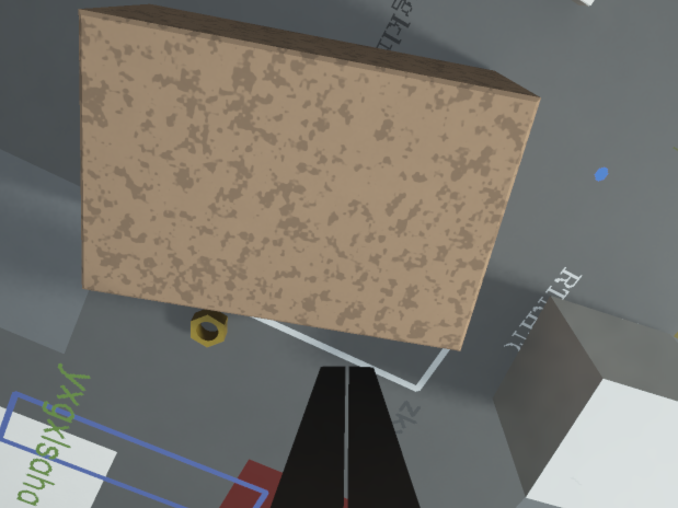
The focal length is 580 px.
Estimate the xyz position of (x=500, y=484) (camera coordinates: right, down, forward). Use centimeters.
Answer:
(5.4, 7.8, 19.4)

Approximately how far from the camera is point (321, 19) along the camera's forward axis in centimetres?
13.5

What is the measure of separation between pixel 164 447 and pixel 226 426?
2.3 centimetres

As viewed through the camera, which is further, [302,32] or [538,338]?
[538,338]

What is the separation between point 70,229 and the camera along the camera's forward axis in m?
0.159

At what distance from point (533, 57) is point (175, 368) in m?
0.133

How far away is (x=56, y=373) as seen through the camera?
0.589 feet

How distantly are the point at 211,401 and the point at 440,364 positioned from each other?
73 mm

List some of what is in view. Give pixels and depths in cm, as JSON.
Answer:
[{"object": "nut", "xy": [205, 334], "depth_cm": 16.9}, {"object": "cube", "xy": [600, 415], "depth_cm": 13.3}, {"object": "box", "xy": [290, 173], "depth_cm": 11.0}]

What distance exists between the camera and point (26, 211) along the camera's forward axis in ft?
0.516

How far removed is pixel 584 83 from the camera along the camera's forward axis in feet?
0.457

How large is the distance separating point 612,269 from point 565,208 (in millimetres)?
24

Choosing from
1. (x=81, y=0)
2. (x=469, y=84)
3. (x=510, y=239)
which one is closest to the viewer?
(x=469, y=84)

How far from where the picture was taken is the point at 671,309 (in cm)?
16.5

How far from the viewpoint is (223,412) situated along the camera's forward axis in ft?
0.604

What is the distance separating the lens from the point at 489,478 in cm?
19.3

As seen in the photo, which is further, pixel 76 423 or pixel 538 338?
pixel 76 423

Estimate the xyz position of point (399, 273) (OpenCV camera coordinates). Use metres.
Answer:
(0.012, 0.004, 0.118)
